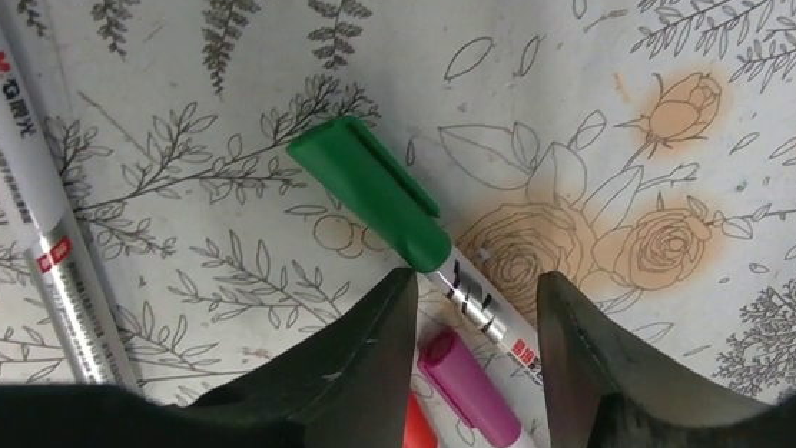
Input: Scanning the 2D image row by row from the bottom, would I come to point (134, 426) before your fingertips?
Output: yes
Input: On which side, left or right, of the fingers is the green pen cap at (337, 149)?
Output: left
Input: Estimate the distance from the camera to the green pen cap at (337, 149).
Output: approx. 0.125m
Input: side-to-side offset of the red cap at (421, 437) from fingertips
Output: left: 0.015m
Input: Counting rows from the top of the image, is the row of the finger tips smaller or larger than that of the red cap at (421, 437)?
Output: smaller
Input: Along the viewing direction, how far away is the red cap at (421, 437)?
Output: approx. 0.171m
